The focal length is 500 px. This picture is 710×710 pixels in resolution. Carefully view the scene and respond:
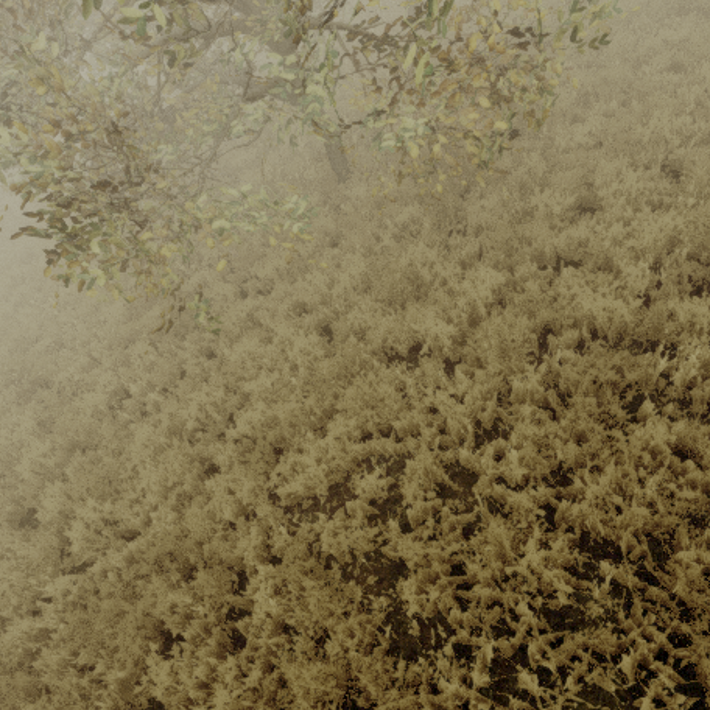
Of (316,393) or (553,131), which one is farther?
(553,131)

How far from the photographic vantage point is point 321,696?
418 centimetres

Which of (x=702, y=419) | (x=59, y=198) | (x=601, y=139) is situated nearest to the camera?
(x=702, y=419)

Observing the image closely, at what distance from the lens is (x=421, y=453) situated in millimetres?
5097

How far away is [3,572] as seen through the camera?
613 centimetres

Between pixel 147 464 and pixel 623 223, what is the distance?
22.2 ft

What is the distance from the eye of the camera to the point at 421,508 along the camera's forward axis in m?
4.90

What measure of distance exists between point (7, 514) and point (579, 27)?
9.25m

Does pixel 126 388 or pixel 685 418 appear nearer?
pixel 685 418

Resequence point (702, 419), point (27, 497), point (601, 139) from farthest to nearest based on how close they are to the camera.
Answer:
point (601, 139) → point (27, 497) → point (702, 419)

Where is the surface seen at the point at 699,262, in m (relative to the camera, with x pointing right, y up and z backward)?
(4.02, 1.08, -5.94)

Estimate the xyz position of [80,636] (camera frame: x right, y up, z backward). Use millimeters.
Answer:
(-2804, -2867, -4961)

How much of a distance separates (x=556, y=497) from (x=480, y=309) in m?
2.32

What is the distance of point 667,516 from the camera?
4.24 meters

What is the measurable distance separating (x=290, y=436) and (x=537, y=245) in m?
4.01

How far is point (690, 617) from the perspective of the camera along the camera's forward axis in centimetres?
386

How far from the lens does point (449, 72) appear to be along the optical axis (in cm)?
559

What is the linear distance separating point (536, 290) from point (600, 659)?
3642 mm

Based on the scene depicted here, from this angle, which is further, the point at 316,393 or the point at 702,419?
the point at 316,393

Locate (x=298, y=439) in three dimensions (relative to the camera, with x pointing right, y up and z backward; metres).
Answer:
(-0.69, -1.03, -5.99)

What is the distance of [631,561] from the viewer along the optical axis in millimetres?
4221

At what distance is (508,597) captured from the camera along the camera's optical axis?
4193 millimetres

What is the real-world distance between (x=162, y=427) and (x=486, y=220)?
17.6 feet
